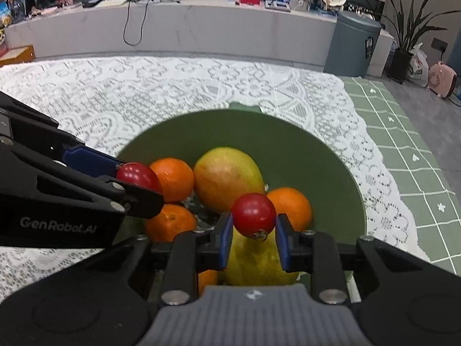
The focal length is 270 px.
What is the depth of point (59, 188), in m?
0.078
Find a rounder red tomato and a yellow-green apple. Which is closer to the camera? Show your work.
Rounder red tomato: at (254, 212), depth ≈ 14.3 cm
Yellow-green apple: at (259, 259), depth ≈ 17.3 cm
Comparison: 14.3 < 17.3
Closer to the camera: rounder red tomato
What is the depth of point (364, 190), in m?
0.308
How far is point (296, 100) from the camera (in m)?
0.437
